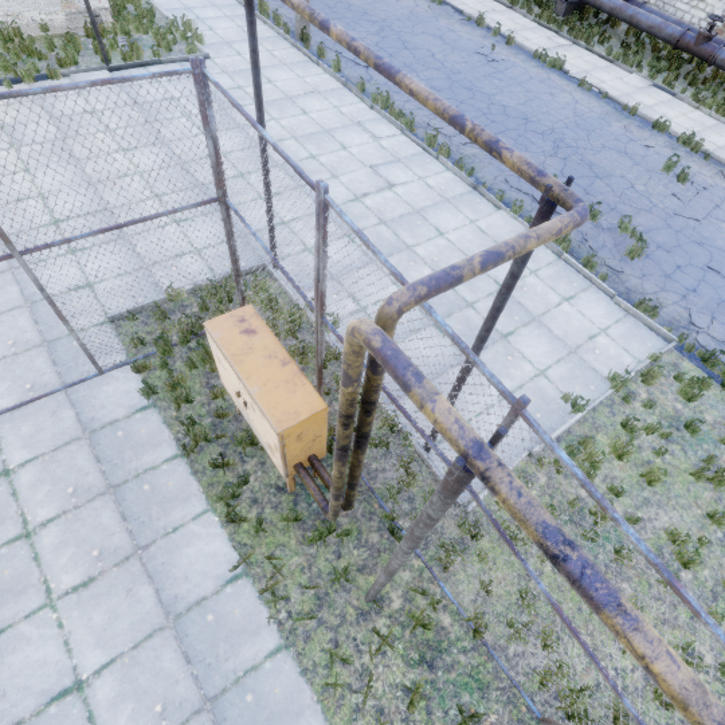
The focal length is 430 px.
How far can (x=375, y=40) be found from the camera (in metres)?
16.6

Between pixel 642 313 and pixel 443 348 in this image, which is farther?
pixel 642 313

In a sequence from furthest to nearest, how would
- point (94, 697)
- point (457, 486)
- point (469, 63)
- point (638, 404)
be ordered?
point (469, 63) → point (638, 404) → point (94, 697) → point (457, 486)

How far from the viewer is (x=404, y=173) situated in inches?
451

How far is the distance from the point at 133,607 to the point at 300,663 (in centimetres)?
213

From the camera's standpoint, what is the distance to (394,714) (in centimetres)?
472

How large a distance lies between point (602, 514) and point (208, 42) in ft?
57.7

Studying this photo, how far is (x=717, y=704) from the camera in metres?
1.30

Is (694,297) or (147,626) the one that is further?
(694,297)

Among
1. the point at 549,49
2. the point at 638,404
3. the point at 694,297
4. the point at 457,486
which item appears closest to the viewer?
the point at 457,486

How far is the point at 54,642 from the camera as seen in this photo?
4923 mm

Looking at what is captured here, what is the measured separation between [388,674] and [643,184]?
46.4ft

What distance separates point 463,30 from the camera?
60.2ft

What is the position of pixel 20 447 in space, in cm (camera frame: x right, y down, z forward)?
(-482, 123, 626)

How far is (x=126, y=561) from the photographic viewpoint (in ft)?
18.0

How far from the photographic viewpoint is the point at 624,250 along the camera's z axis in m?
10.4

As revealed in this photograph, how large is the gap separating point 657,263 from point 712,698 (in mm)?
11407

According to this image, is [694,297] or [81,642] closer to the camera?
[81,642]

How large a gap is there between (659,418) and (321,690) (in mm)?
7113

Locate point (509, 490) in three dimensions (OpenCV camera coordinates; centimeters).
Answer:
(60, 53, 169)

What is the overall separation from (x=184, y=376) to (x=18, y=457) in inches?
95.0

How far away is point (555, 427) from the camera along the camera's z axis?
7249 millimetres

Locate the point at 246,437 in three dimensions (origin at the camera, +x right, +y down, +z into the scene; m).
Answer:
(-1.69, 1.11, 6.33)
